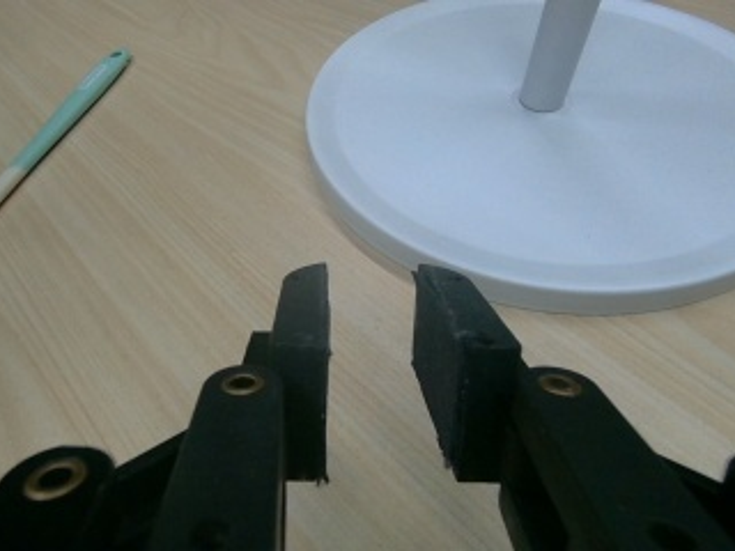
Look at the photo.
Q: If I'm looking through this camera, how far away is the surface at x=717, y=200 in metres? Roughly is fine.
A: 0.19 metres
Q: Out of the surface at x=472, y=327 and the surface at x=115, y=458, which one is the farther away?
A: The surface at x=115, y=458
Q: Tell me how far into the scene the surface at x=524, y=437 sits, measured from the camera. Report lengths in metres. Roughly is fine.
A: 0.07 metres
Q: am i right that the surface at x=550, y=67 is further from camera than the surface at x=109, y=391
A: Yes
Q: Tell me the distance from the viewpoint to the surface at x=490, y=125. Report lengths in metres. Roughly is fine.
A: 0.22 metres
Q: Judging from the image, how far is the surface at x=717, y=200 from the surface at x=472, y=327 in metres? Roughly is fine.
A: 0.16 metres
